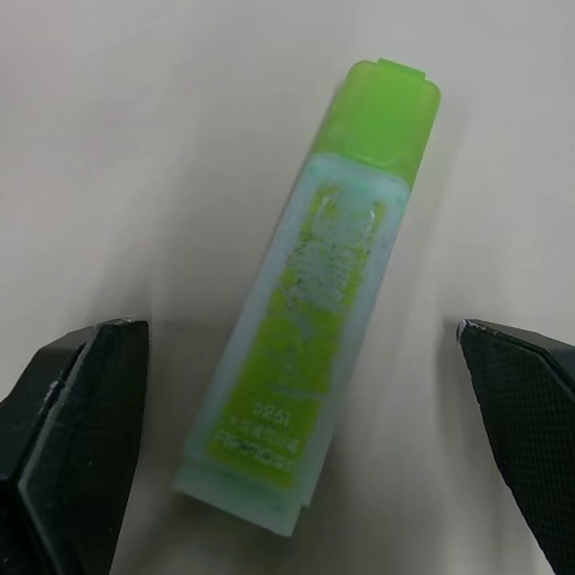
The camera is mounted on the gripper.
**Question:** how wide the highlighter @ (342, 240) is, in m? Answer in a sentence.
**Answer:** For the highlighter @ (342, 240), the width is 0.023 metres.

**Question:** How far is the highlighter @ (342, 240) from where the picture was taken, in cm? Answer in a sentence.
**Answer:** The z-distance from the camera to the highlighter @ (342, 240) is 9.4 centimetres.

